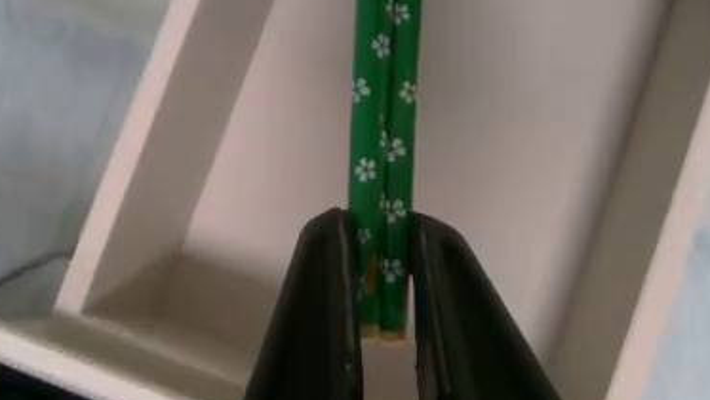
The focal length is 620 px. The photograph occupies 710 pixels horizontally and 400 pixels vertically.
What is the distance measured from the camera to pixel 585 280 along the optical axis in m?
0.500

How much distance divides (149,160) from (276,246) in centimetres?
14.8

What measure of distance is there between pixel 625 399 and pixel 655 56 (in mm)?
295

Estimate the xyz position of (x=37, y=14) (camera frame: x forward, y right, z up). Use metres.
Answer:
(0.963, -0.491, 0.285)

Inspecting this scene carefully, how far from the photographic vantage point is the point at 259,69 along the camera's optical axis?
533 millimetres

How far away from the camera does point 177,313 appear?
512mm

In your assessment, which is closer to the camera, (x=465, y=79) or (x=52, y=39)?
(x=465, y=79)

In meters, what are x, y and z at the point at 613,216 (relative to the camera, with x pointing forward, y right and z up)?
(0.487, 0.198, -0.013)

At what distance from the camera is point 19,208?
0.914 m

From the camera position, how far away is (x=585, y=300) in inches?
18.98

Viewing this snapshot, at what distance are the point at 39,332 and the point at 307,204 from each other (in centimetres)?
23.7

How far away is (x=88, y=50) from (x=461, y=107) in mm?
658

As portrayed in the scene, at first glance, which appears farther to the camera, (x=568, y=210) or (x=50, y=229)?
(x=50, y=229)

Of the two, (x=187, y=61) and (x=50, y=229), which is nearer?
(x=187, y=61)

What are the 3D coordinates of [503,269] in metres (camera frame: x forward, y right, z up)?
(0.516, 0.121, -0.058)

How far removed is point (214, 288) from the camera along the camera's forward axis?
0.517 metres

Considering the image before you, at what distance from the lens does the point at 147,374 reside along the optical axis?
347 mm

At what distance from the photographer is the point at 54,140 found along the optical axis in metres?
0.930

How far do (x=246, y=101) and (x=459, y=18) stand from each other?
194 mm

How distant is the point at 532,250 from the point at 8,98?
823mm

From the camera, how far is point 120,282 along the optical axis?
0.426 m
